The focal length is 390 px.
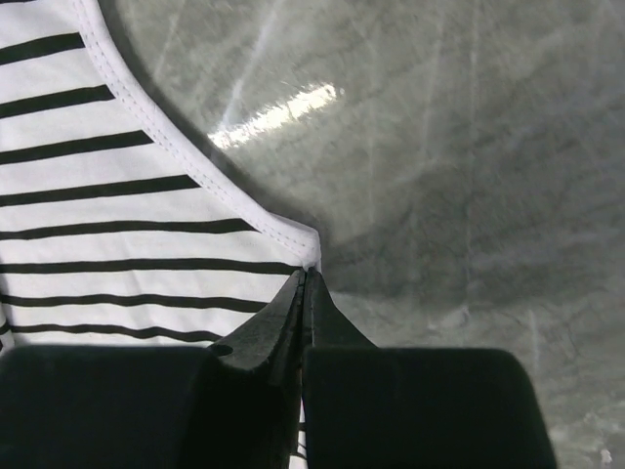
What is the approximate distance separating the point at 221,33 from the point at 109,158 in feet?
0.22

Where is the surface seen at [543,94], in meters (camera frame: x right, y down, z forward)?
(0.063, -0.039, 0.107)

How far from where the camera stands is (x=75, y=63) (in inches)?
5.44

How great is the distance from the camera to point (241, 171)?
14.2 centimetres

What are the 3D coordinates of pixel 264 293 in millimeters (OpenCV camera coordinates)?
(-23, 25, 159)

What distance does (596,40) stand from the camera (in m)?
0.10

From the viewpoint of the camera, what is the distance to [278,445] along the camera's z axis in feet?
0.23

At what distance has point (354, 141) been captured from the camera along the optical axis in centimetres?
12.6

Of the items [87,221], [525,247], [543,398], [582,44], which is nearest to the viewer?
[582,44]

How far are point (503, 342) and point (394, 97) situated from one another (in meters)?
0.10

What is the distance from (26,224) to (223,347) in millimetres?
160

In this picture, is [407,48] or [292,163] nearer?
[407,48]

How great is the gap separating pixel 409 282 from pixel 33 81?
0.16m

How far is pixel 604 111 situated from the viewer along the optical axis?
0.10m

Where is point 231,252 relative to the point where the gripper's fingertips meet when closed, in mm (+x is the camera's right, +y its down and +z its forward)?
(-30, -10, 6)

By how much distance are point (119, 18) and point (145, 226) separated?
0.08 meters

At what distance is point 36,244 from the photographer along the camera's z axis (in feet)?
0.60

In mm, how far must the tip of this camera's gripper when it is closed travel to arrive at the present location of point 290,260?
10

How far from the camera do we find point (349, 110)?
12.3 cm

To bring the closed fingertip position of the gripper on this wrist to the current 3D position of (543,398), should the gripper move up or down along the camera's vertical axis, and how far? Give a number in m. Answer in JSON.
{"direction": "down", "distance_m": 0.045}

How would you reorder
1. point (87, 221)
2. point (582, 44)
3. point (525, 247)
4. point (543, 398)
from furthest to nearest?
1. point (87, 221)
2. point (543, 398)
3. point (525, 247)
4. point (582, 44)

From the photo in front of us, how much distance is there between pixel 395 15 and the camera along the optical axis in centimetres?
10.9

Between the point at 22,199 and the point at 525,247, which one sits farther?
the point at 22,199

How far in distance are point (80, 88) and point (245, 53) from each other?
6.8 cm

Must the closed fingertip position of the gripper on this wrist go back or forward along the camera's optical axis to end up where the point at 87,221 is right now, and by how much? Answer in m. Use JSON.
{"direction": "forward", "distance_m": 0.019}

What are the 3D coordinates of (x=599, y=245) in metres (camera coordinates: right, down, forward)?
(0.088, 0.004, 0.119)

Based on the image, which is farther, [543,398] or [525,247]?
[543,398]
